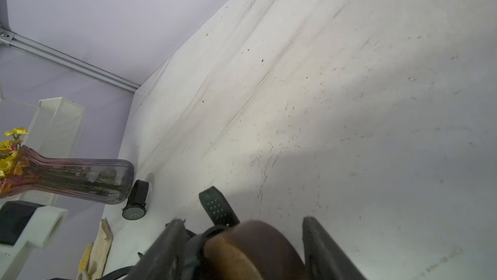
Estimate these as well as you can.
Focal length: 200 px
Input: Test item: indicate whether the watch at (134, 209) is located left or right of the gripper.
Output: left
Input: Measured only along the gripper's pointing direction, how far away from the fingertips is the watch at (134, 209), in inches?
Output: 8.2
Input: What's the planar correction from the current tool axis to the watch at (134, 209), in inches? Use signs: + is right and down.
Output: (-8.3, 9.5)
